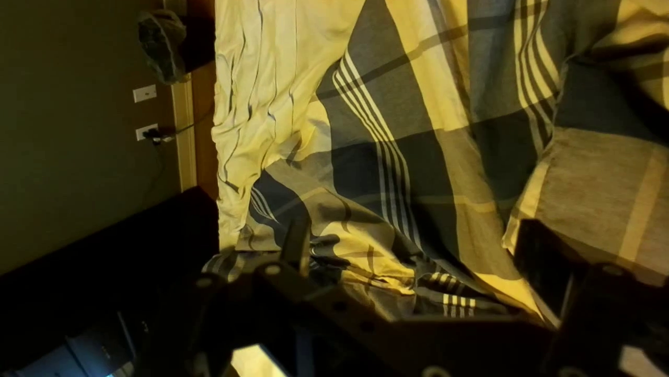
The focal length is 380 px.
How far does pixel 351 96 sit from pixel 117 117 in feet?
5.425

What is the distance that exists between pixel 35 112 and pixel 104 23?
1.431 feet

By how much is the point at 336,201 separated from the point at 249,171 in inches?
6.63

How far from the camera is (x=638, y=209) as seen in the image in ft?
0.804

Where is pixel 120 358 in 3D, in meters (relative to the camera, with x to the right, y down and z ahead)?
(-1.151, 0.893, 2.032)

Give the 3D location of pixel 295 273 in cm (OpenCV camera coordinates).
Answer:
(-1.3, 2.5, 11.4)

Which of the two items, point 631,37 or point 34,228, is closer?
point 631,37

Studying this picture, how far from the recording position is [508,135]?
339 millimetres

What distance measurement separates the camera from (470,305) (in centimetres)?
40.0

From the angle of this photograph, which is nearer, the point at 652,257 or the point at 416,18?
the point at 652,257

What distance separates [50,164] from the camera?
5.364 feet

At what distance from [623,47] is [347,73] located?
263 mm

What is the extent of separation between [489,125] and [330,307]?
30.3cm

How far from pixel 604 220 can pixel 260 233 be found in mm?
439

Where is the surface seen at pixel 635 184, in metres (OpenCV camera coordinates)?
(0.188, -0.003, 0.243)

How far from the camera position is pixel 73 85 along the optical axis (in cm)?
153.4

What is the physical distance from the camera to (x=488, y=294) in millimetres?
394

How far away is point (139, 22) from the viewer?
4.938 ft

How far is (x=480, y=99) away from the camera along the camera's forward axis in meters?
0.343

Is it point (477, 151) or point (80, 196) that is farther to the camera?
point (80, 196)

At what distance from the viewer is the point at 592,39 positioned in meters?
0.284

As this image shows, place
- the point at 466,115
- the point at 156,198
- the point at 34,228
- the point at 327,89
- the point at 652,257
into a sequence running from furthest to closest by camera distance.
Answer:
the point at 156,198 > the point at 34,228 > the point at 327,89 > the point at 466,115 > the point at 652,257

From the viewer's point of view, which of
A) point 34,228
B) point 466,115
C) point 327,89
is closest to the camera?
point 466,115
